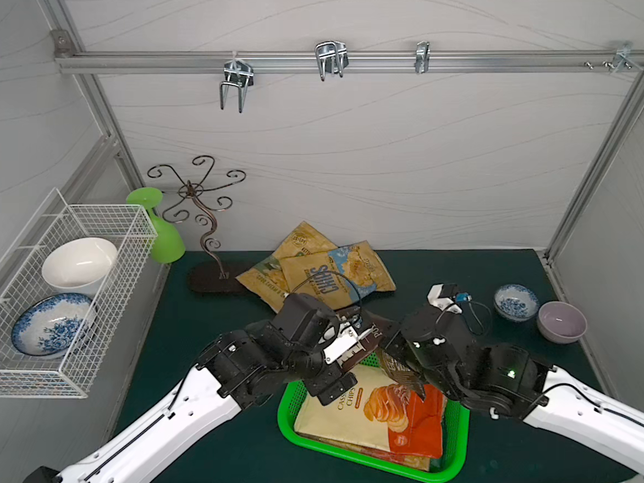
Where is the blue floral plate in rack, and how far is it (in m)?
(47, 327), 0.658 m
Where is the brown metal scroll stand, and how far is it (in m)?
(209, 280), 1.150 m
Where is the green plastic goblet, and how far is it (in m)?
(169, 247), 0.977 m
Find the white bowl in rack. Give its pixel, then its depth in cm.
(82, 263), 73.0 cm
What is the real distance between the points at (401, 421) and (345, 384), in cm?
27.0
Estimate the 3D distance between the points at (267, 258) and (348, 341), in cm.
66.2
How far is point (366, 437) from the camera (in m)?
0.809
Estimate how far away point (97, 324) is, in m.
0.631
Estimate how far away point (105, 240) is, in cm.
72.9
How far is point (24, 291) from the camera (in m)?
0.663
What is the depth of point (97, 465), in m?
0.410
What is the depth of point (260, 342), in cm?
50.6
